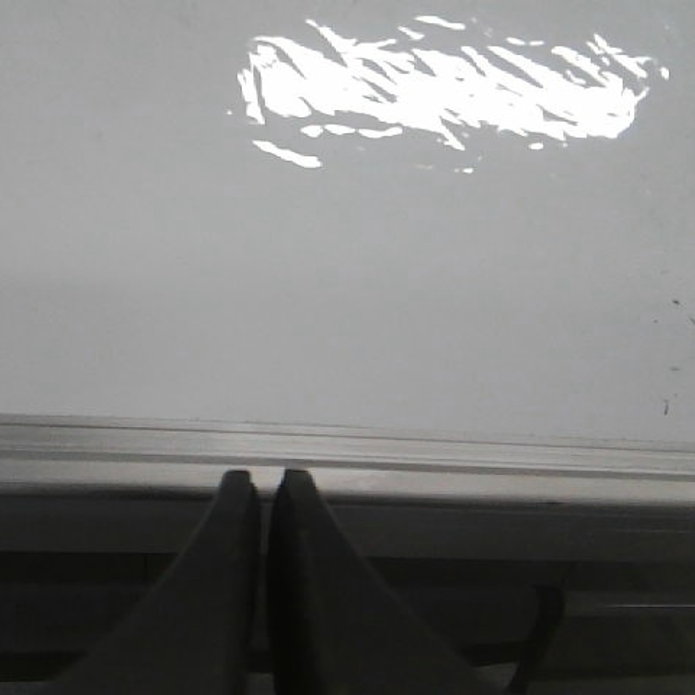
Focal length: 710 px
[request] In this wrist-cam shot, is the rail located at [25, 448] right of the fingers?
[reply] no
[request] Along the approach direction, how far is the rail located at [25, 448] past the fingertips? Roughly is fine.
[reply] 5 centimetres
